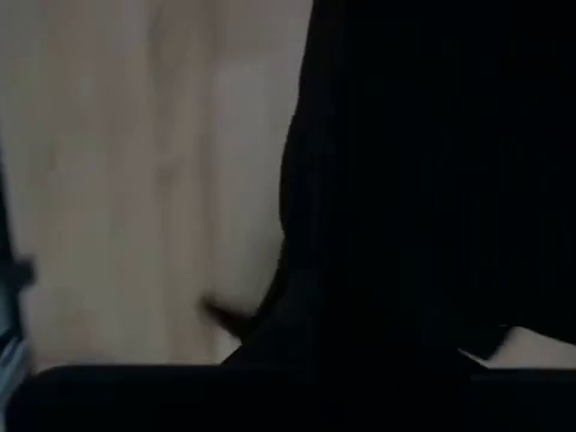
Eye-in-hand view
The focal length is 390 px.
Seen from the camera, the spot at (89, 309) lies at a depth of 34.7 cm.
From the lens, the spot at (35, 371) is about 37.4 cm away.
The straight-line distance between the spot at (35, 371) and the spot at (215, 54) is 34.5 cm.
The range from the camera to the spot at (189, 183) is 30.4 cm.
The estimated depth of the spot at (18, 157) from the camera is 33.3 cm.
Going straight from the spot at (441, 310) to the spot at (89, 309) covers 29.8 cm.
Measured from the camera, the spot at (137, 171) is 31.1 cm away.
